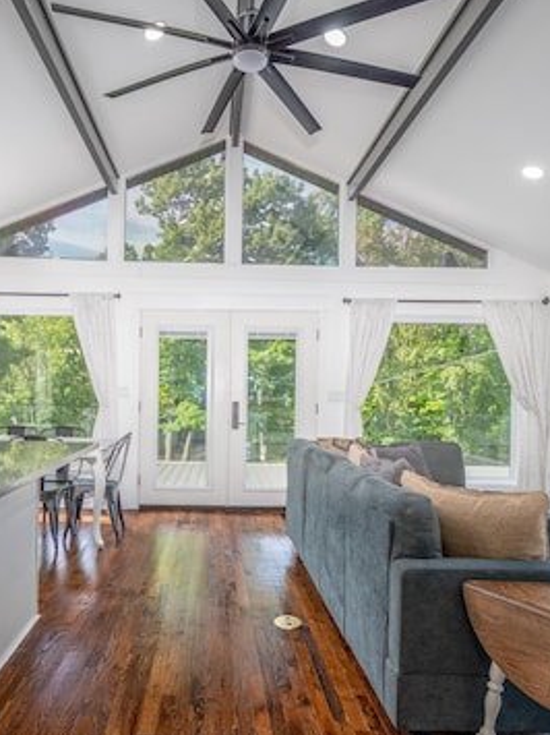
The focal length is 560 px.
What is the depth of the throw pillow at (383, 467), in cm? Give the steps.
Edges: (361, 458), (412, 469)
Actual span ≈ 28.8 cm
Apparent span = √((412 − 361)² + (469 − 458)²) = 52 px
Distance = focal length × actual span / apparent span = 560 × 28.8 / 52 = 310.2 cm
